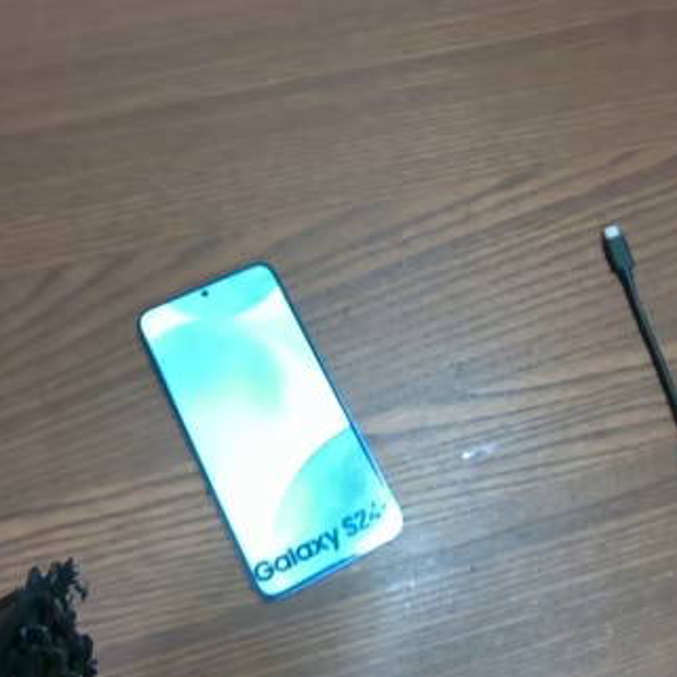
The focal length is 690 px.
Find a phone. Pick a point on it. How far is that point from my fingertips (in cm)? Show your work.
Where the fingertips would meet: at (397, 623), depth ≈ 9.5 cm
Phone: at (306, 505), depth ≈ 32.4 cm
Forward = object depth - fingertip depth = 32.4 - 9.5 = 22.9 cm
Right of the fingertips ≈ -4.5 cm
Down from the fingertips ≈ 2.5 cm
Distance = sqrt(forward^2 + right^2 + down^2) = sqrt(22.9^2 + (-4.5)^2 + 2.5^2) = 23.5 cm
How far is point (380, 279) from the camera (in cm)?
37.2
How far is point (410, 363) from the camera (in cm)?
35.9
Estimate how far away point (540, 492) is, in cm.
34.5
